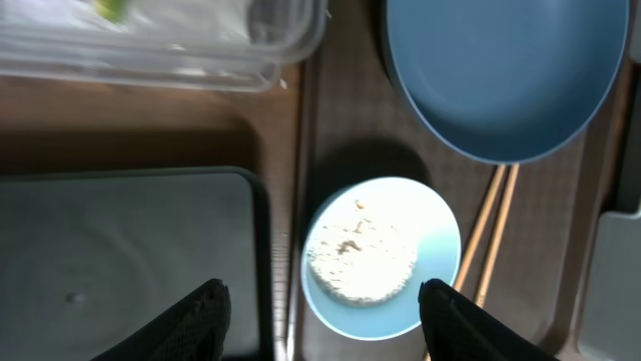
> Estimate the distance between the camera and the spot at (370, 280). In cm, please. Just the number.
26.3
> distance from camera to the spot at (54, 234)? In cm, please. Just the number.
21.3
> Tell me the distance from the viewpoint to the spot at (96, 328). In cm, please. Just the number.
22.9
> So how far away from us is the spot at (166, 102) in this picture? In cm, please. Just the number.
22.1
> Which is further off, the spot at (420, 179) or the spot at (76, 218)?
spot at (420, 179)
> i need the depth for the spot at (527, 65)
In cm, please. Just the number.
28.3
